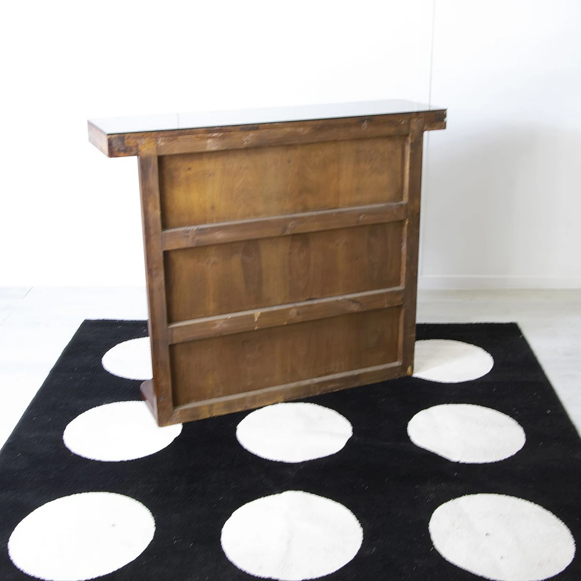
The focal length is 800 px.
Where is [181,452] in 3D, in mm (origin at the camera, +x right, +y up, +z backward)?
(-340, -508, -2494)

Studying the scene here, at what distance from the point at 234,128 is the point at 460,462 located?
122cm

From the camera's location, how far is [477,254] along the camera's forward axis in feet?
12.6

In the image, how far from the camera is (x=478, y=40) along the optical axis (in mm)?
3504

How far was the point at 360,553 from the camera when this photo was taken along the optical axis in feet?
6.67

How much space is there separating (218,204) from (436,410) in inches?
40.2

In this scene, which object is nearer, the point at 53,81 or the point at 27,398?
the point at 27,398

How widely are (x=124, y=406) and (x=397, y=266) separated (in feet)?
3.54

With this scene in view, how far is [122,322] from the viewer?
3.47 m

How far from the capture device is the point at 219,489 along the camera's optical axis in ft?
7.55

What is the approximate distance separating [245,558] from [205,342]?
2.70ft

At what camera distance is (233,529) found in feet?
6.98

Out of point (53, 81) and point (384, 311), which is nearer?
point (384, 311)

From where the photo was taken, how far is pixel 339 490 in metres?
2.29

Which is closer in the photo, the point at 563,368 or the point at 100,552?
the point at 100,552

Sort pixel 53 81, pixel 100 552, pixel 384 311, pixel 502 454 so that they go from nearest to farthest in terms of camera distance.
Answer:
pixel 100 552, pixel 502 454, pixel 384 311, pixel 53 81

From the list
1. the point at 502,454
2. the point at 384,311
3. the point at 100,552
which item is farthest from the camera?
the point at 384,311

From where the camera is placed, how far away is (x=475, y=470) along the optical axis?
2.38 m

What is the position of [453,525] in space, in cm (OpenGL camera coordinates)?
(44, -63, -213)

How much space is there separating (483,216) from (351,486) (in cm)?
187

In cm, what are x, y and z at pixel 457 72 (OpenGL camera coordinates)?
(75, 97, -355)

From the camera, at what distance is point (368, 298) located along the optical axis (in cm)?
281

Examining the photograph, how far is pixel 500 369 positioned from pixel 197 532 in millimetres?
1421
